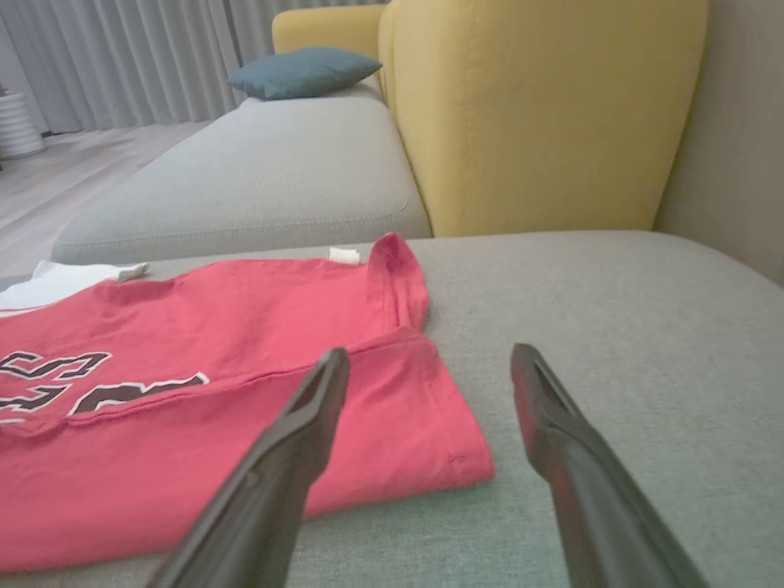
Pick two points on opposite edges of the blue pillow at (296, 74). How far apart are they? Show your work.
Real span: about 53.4 cm
Edge pixels: (237, 88), (373, 58)
Apparent span = sqrt((373 - 237)^2 + (88 - 58)^2) = 139 px
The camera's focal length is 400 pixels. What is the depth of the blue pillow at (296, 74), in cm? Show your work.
Depth = focal length * real span / apparent span = 400 * 53.4 / 139 = 153.7 cm
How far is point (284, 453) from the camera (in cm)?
7.5
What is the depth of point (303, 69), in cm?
144.1
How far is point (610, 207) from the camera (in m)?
0.533
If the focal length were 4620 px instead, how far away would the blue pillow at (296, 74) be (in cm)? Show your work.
Depth = focal length * real span / apparent span = 4620 * 53.4 / 139 = 1774.9 cm
